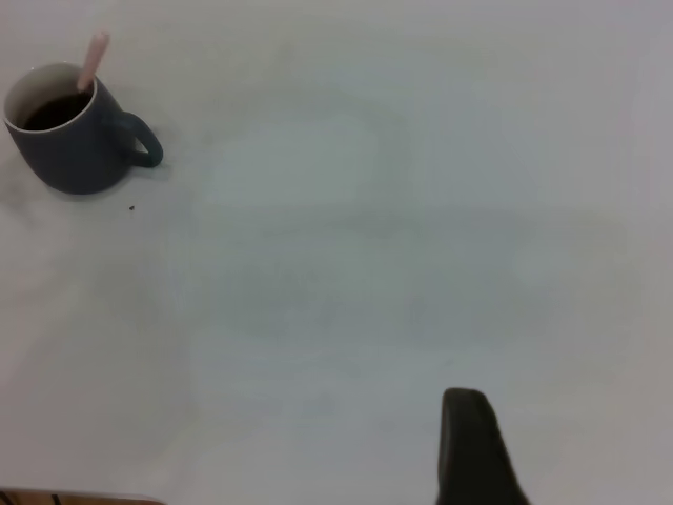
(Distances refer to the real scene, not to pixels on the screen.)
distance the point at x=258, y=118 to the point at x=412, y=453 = 35.1 centimeters
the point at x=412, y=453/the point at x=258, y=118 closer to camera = The point at x=412, y=453
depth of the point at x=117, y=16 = 71.3 centimeters
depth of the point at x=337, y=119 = 62.6 centimeters
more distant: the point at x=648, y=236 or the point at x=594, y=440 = The point at x=648, y=236
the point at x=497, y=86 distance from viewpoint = 63.9 centimeters
